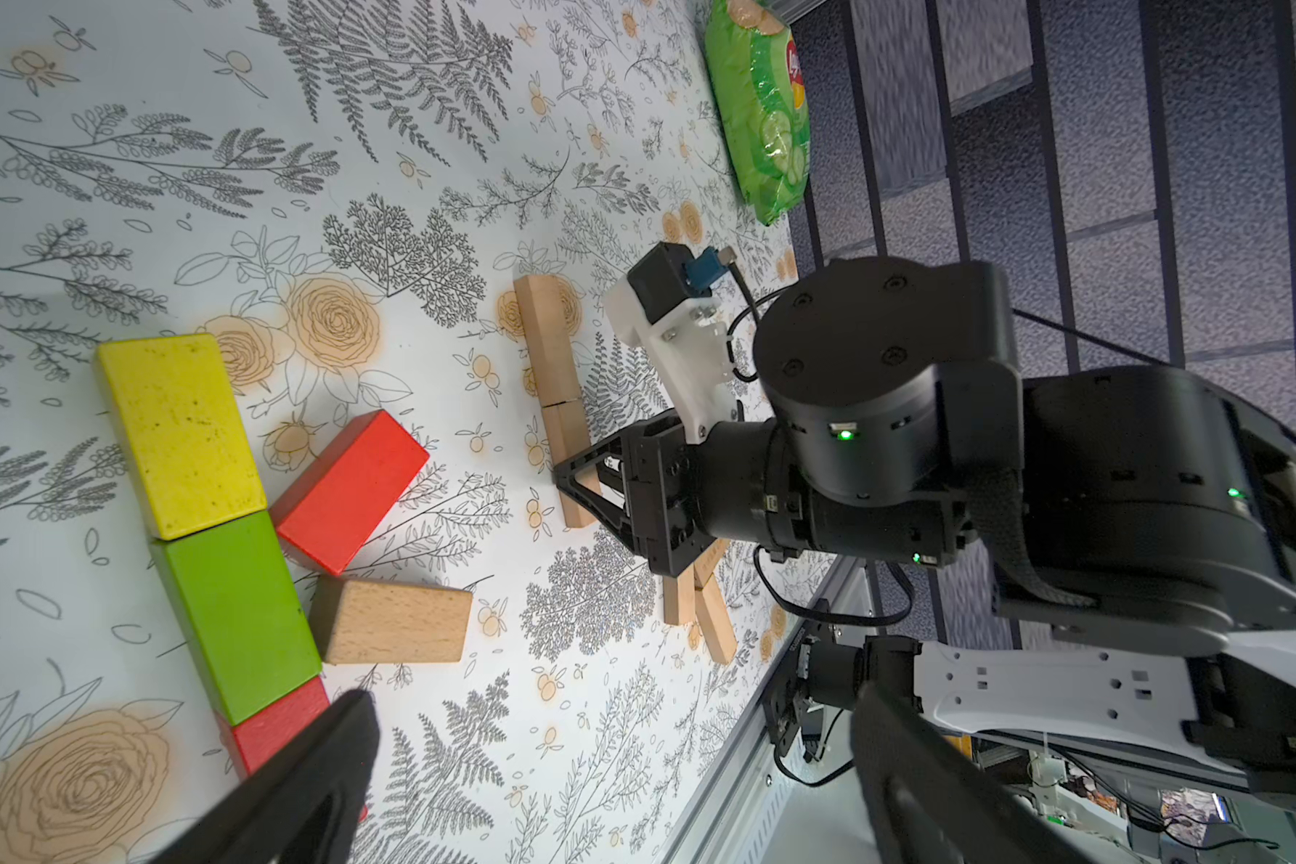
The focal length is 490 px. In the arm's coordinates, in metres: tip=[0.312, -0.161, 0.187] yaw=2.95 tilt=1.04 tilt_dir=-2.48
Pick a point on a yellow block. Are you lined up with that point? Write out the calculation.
Yellow block: at (161, 379)
Spot straight below the gripper: (332, 638)
Offset right in the picture ≈ -0.062 m
Offset up in the picture ≈ 0.080 m
Picture right, in the arm's axes = (cos(yaw), sin(yaw)) = (cos(2.95), sin(2.95)) = (-0.982, 0.190)
Picture up, in the arm's axes = (-sin(yaw), cos(yaw)) = (-0.190, -0.982)
Move = offset right × picture right + offset up × picture up = -0.062 × (-0.982, 0.190) + 0.080 × (-0.190, -0.982) = (0.046, -0.090) m
New position = tip + move = (0.312, -0.161) + (0.046, -0.090) = (0.358, -0.251) m
Distance to move = √(0.046² + (-0.090)²) = 0.101 m
Lined up (within 0.02 m)? 0.101 ≥ 0.02, so no
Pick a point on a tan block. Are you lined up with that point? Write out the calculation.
Tan block: at (375, 621)
Spot straight below the gripper: (332, 638)
Offset right in the picture ≈ 0.015 m
Offset up in the picture ≈ 0.005 m
Picture right, in the arm's axes = (cos(yaw), sin(yaw)) = (cos(2.95), sin(2.95)) = (-0.982, 0.190)
Picture up, in the arm's axes = (-sin(yaw), cos(yaw)) = (-0.190, -0.982)
Move = offset right × picture right + offset up × picture up = 0.015 × (-0.982, 0.190) + 0.005 × (-0.190, -0.982) = (-0.016, -0.002) m
New position = tip + move = (0.312, -0.161) + (-0.016, -0.002) = (0.296, -0.163) m
Distance to move = √((-0.016)² + (-0.002)²) = 0.016 m
Lined up (within 0.02 m)? 0.016 < 0.02, so yes
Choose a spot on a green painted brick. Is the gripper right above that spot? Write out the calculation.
Green painted brick: at (224, 573)
Spot straight below the gripper: (332, 638)
Offset right in the picture ≈ -0.037 m
Offset up in the picture ≈ 0.023 m
Picture right, in the arm's axes = (cos(yaw), sin(yaw)) = (cos(2.95), sin(2.95)) = (-0.982, 0.190)
Picture up, in the arm's axes = (-sin(yaw), cos(yaw)) = (-0.190, -0.982)
Move = offset right × picture right + offset up × picture up = -0.037 × (-0.982, 0.190) + 0.023 × (-0.190, -0.982) = (0.032, -0.030) m
New position = tip + move = (0.312, -0.161) + (0.032, -0.030) = (0.344, -0.191) m
Distance to move = √(0.032² + (-0.030)²) = 0.044 m
Lined up (within 0.02 m)? 0.044 ≥ 0.02, so no
